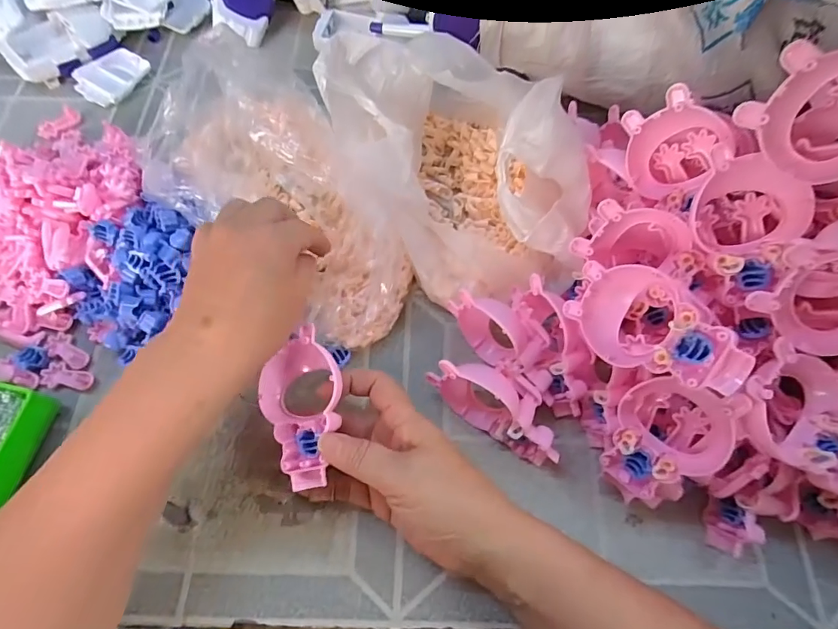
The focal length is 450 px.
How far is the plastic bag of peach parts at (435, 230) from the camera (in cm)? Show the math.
Edge pixels: (334, 155), (587, 155)
True span: about 20.0 cm
Span in pixels = 587 - 334 = 253 px
Distance = focal length * true span / span in pixels = 450 * 20.0 / 253 = 35.6 cm
